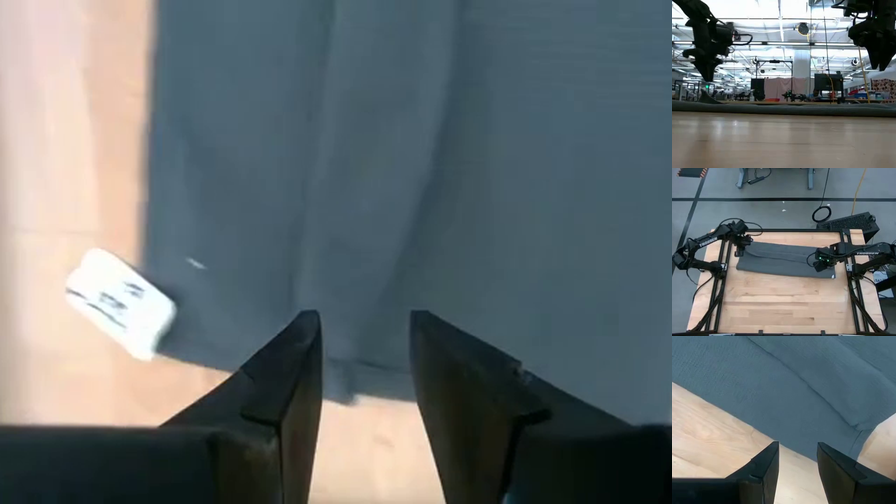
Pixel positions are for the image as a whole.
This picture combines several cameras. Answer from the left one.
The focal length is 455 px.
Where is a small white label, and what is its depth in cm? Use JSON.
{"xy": [121, 297], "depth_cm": 21.6}
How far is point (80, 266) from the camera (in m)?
0.21
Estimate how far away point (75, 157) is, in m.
0.21
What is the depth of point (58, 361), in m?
0.23
